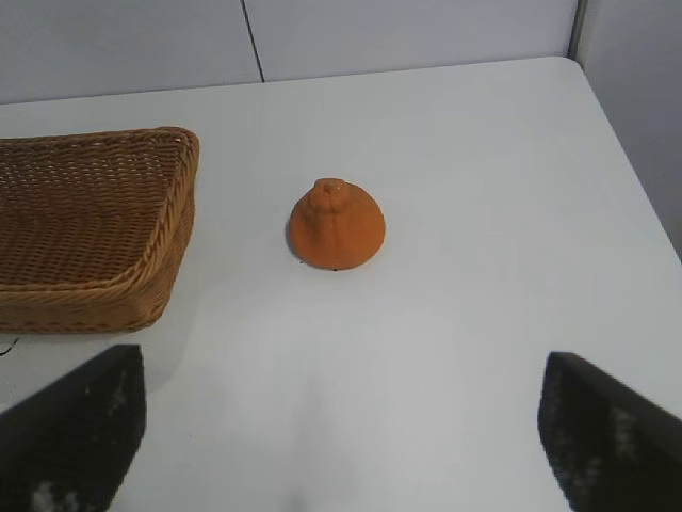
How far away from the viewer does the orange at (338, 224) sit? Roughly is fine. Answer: ~50 cm
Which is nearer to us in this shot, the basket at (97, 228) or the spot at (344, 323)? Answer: the spot at (344, 323)
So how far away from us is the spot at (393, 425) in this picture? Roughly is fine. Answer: ~41 cm
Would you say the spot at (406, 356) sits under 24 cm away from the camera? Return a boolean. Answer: false
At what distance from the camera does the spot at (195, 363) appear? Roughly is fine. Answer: ~46 cm
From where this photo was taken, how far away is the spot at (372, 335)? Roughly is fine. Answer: ~47 cm
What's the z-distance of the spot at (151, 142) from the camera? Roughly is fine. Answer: ~53 cm
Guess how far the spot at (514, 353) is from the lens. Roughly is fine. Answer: ~44 cm
